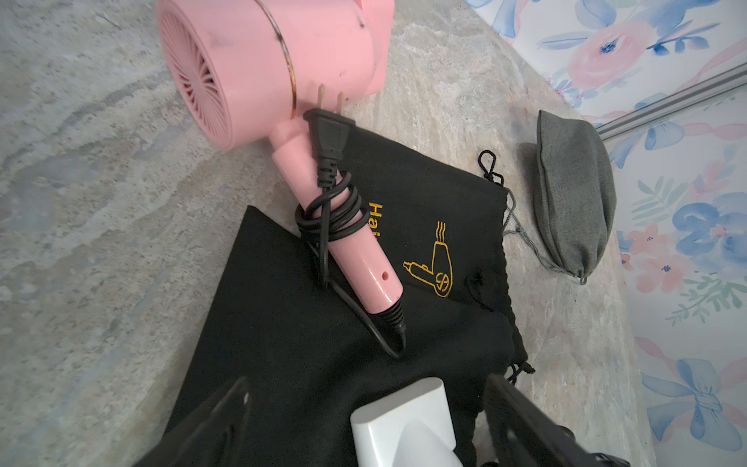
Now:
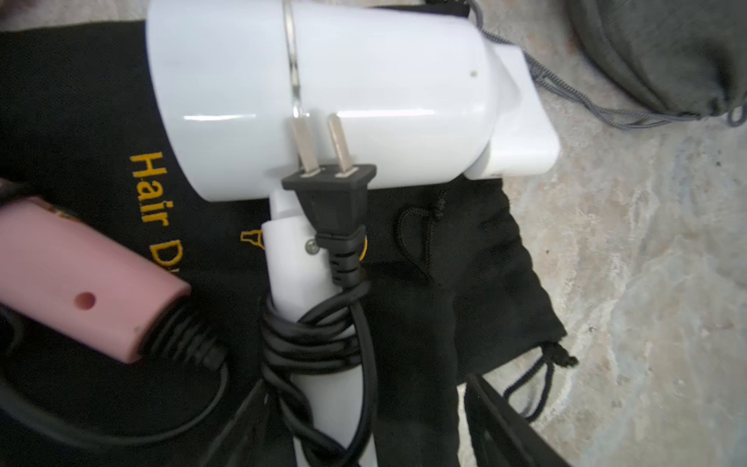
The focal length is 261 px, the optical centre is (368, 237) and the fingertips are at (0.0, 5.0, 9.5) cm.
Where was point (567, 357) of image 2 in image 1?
[530, 368]
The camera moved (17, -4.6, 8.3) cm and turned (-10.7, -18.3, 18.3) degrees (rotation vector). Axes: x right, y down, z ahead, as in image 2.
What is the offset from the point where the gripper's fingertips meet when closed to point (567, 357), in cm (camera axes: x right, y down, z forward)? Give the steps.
Same point in image 1: (530, 368)
Lens distortion: small
Without the rotation = (530, 368) rotated by (10.7, 18.3, -18.3) degrees = (700, 259)
Disparity in x = 700 - 567 = 133 px
Pixels from centre = 700 - 368 = 332 px
Depth = (focal length * move right - pixels from centre * move ahead) / disparity = (261 * 17 - 332 * 8.3) / 133 = (4437 - 2755.6) / 133 = 1681.4 / 133 = 12.6 cm
Right of the camera: about 9.6 cm
Down from the camera: about 5.4 cm
From the fingertips = (right, down, depth) - fingertips = (9.6, 5.4, 12.6) - (0.0, 5.0, 9.5) = (9.6, 0.4, 3.1) cm
Between the fingers? no
